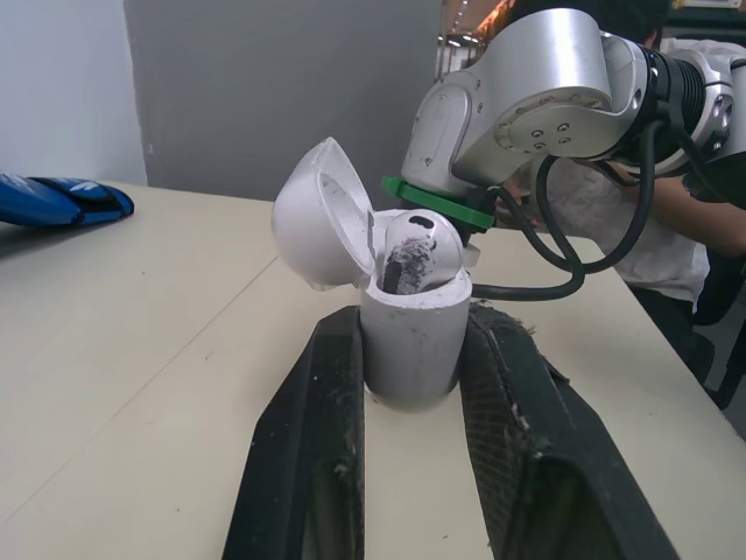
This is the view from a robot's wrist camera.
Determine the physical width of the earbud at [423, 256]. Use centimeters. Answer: The physical width of the earbud at [423, 256] comes out to 1.4 cm.
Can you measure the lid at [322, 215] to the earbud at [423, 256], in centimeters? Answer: The vector from the lid at [322, 215] to the earbud at [423, 256] has a length of 1.9 cm.
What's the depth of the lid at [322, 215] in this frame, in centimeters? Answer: The z-distance from the camera to the lid at [322, 215] is 7.4 cm.
